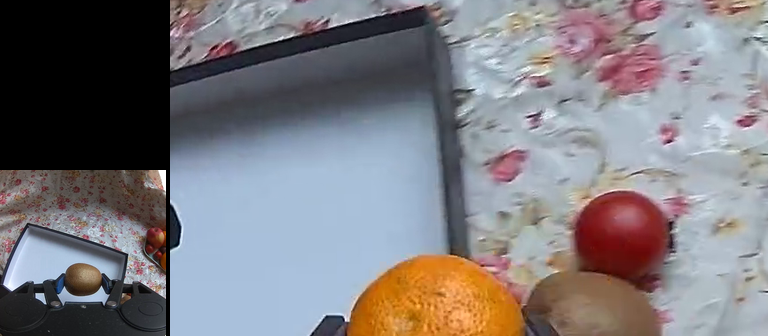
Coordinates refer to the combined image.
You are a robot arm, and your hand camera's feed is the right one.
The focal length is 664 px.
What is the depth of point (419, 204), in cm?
27.8
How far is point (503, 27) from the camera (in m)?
0.297
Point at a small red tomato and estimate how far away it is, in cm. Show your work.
Pixel: (623, 233)
Edge pixels: (574, 220), (669, 248)
Apparent size = sqrt((669 - 574)^2 + (248 - 220)^2) = 99 px
Real size: about 3.6 cm
Depth = focal length * real size / apparent size = 664 * 3.6 / 99 = 24.1 cm
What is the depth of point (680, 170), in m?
0.253
